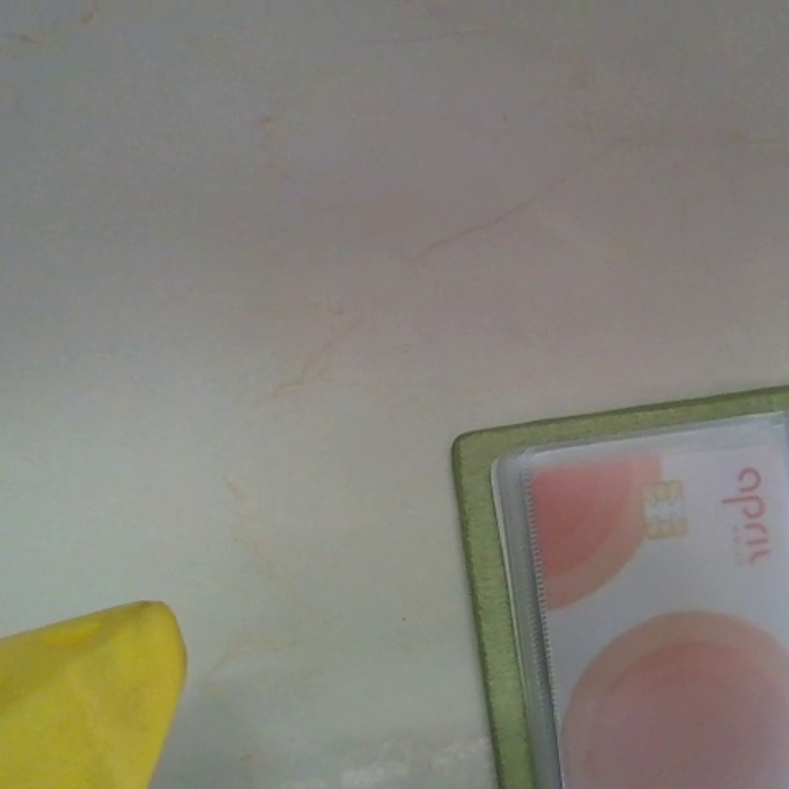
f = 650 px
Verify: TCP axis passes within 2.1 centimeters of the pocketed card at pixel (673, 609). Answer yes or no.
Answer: no
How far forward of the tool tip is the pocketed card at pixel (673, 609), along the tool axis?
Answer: 3.1 centimeters
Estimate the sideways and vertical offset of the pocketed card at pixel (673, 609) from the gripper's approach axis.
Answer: right: 3.5 centimeters, then down: 2.5 centimeters
